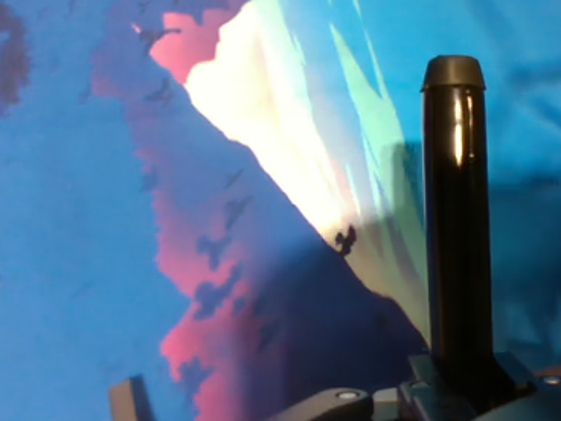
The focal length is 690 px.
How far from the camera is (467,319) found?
152mm

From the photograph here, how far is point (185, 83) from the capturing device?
1.123ft

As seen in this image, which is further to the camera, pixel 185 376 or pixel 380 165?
pixel 380 165

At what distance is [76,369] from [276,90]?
160 millimetres

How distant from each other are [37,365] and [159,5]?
178mm

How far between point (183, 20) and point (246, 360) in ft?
0.554

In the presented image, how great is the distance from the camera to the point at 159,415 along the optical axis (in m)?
0.306

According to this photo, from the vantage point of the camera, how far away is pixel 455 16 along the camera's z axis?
37.2 centimetres

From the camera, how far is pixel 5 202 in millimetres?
319

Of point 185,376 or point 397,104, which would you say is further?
point 397,104

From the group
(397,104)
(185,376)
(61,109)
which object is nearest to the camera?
(185,376)

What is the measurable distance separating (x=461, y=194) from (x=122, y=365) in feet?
0.665

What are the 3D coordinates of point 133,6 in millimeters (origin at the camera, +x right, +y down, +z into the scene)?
(-71, -100, 348)

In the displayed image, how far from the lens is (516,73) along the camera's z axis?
1.210ft

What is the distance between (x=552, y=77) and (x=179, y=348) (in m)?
0.245

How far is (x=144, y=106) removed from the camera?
1.106ft

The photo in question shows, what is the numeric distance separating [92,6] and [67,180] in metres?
0.087

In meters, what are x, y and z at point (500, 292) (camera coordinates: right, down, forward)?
(0.111, 0.041, 0.340)

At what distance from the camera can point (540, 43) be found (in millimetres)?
375

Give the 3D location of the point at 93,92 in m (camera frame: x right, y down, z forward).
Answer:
(-0.087, -0.056, 0.336)

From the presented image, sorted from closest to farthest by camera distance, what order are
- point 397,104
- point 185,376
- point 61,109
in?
point 185,376 < point 61,109 < point 397,104

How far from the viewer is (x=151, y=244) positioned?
323 millimetres

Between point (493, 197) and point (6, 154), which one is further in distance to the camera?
point (493, 197)
